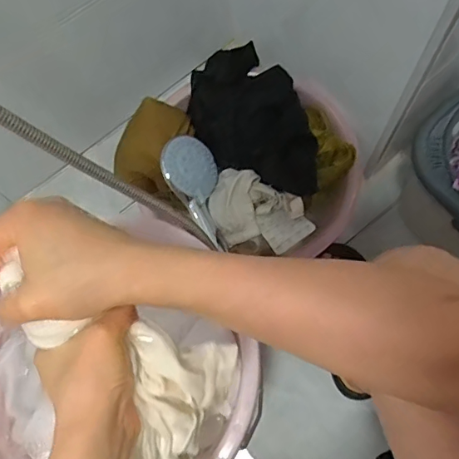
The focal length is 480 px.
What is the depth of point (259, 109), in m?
0.72
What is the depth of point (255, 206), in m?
0.69
